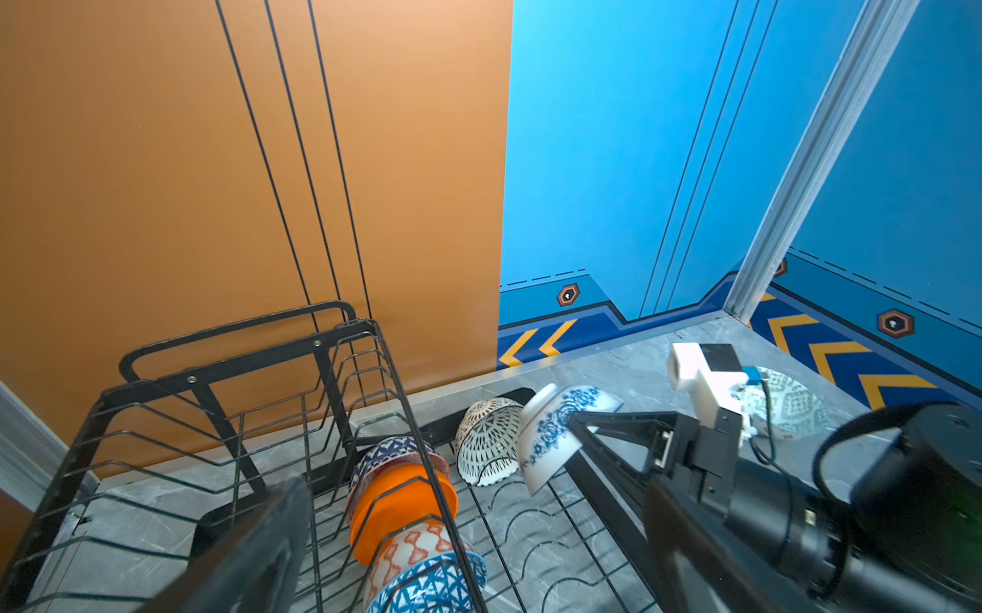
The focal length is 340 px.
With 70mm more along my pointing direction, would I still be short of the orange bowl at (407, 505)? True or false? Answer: true
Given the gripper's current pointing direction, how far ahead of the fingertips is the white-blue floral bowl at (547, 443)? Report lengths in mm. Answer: about 142mm
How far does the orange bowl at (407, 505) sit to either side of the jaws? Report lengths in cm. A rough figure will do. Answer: left 7cm
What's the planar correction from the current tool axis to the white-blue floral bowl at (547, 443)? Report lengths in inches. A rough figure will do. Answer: right 2in, down 5in
